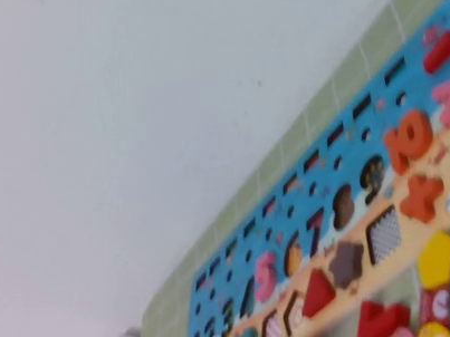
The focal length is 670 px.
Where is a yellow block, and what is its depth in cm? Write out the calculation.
Pixel: (434, 263)
Endpoints: (432, 288), (439, 231)
Size in the image = sqrt((439 - 432)^2 + (288 - 231)^2) = 57 px
Actual size: about 3.8 cm
Depth = focal length * actual size / size in the image = 670 * 3.8 / 57 = 44.7 cm
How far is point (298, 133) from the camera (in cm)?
69.8
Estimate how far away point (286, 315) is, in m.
0.574
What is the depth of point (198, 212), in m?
0.800
